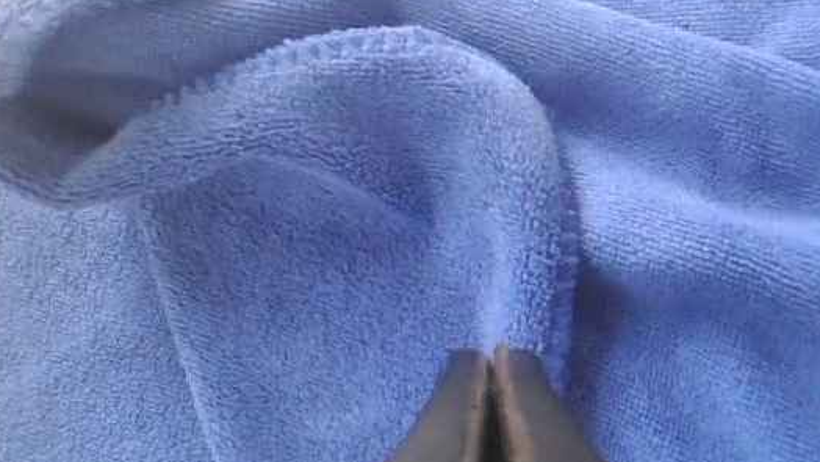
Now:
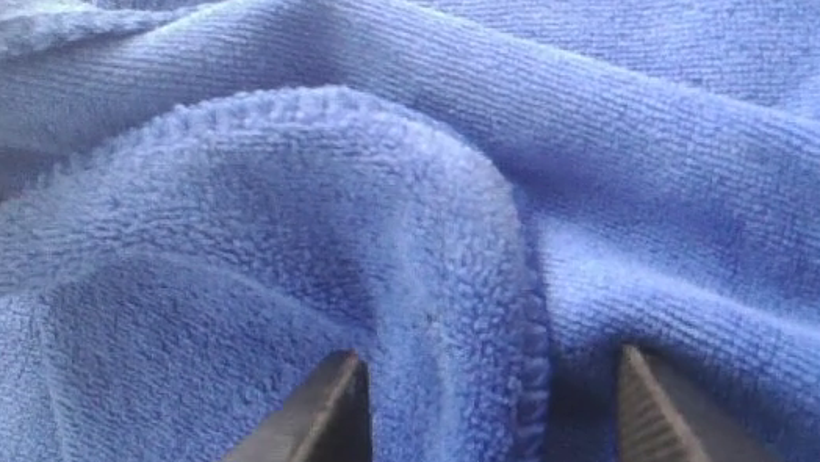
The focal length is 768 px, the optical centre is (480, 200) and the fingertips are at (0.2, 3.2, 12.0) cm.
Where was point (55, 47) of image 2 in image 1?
out of view
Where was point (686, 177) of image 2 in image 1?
[679, 99]
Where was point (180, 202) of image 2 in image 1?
[292, 115]
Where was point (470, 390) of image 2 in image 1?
[521, 254]
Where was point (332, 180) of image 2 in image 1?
[408, 100]
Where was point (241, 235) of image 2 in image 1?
[338, 142]
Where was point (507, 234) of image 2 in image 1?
[546, 140]
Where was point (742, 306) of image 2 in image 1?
[719, 200]
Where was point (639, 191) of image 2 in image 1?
[642, 111]
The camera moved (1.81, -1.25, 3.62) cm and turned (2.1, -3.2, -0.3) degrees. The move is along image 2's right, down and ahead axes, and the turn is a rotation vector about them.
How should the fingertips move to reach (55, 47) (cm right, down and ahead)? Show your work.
Match in image 1: out of view, so can't triangulate
Estimated depth ≈ 12.2 cm
Right of the camera = (x - centre x) * depth / focal length = (55 - 480) * 12.2 / 768 = -6.8 cm
Down from the camera = (y - centre y) * depth / focal length = (47 - 200) * 12.2 / 768 = -2.4 cm
From the fingertips = (right, down, depth) - fingertips = (-6.8, -2.4, 12.2) - (0.2, 3.2, 12.0) = (-7.0, -5.6, 0.2) cm
Between the fingers? no
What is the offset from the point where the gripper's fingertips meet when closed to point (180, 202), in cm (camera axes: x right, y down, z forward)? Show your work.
Match in image 1: (292, 115)
Lens distortion: small
With the camera's turn undone = (292, 115) rotated by (-2.1, 3.2, 0.3) degrees = (338, 143)
Shift in x = 338 - 180 = 158 px
Pixels from centre = 338 - 480 = -142 px
Depth = (focal length * move right - pixels from centre * move ahead) / shift = (768 * 1.81 - (-142) * 3.62) / 158 = (1390.08 - (-514.04)) / 158 = 1904.12 / 158 = 12.1 cm
Right of the camera = (x - centre x) * depth / focal length = (180 - 480) * 12.1 / 768 = -4.7 cm
Down from the camera = (y - centre y) * depth / focal length = (202 - 200) * 12.1 / 768 = 0.0 cm
From the fingertips = (right, down, depth) - fingertips = (-4.7, 0.0, 12.1) - (0.2, 3.2, 12.0) = (-4.9, -3.2, 0.1) cm
Between the fingers? no
